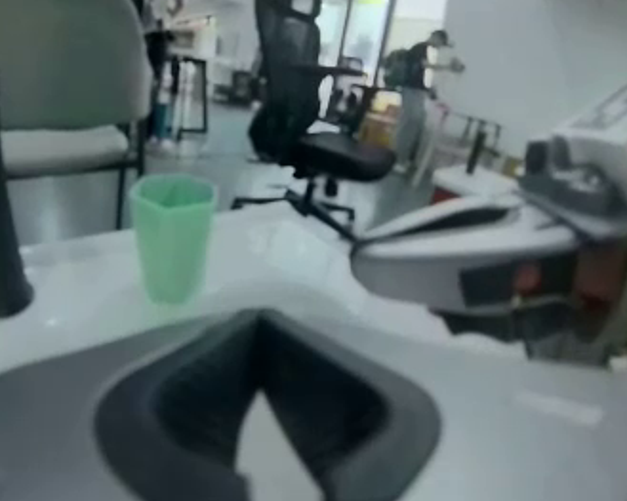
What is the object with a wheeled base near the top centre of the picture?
It is a black office chair.

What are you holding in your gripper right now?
Nothing.

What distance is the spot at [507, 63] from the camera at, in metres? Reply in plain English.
I'd estimate 2.61 metres.

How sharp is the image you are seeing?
The image is rather blurry and soft throughout.

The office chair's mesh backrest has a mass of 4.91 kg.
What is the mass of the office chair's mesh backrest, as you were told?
4.91 kg

